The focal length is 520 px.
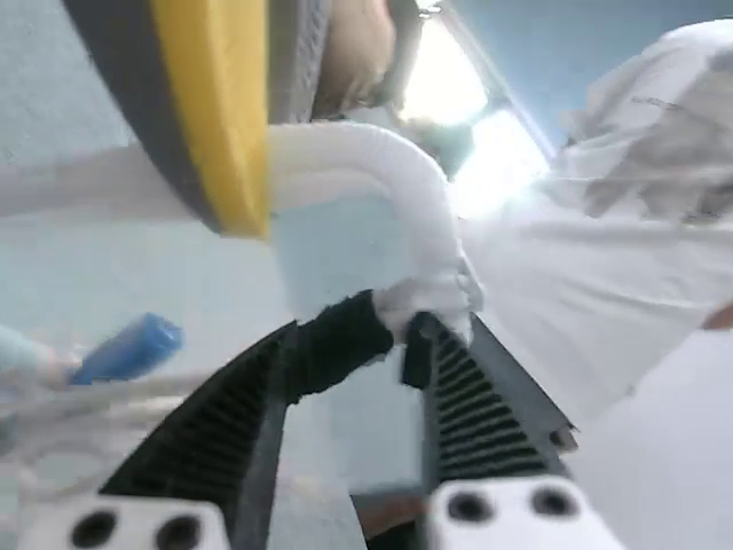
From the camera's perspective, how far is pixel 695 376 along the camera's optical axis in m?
1.561

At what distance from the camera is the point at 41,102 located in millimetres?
351

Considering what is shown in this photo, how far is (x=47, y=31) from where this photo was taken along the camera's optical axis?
393 mm

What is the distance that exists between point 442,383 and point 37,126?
0.341 meters

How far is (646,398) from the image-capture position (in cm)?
159.5

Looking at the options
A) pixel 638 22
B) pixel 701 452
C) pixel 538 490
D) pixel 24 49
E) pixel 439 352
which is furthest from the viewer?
pixel 638 22

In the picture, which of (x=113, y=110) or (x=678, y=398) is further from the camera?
(x=678, y=398)

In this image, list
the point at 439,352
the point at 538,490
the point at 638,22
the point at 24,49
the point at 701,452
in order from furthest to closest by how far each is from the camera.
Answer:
the point at 638,22 > the point at 701,452 > the point at 24,49 > the point at 439,352 > the point at 538,490

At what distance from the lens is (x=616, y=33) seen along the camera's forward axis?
1994 millimetres

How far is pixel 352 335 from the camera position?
0.438ft

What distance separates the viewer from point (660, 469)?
1551 millimetres

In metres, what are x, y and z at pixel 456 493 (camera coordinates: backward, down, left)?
(-0.081, 0.035, -0.015)

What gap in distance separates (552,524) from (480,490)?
0.011 meters

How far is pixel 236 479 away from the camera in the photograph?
8.4cm

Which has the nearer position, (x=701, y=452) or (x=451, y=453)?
(x=451, y=453)

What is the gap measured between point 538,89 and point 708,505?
1.547 metres

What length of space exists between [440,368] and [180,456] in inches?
2.16

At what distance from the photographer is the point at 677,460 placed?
5.050 feet

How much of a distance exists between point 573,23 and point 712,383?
1.395m

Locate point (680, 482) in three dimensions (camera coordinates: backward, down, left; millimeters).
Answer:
(-1527, 626, -937)

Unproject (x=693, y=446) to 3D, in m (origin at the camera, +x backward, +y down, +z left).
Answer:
(-1.531, 0.519, -0.975)

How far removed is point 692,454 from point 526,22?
1643 millimetres

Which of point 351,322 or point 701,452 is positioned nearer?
point 351,322
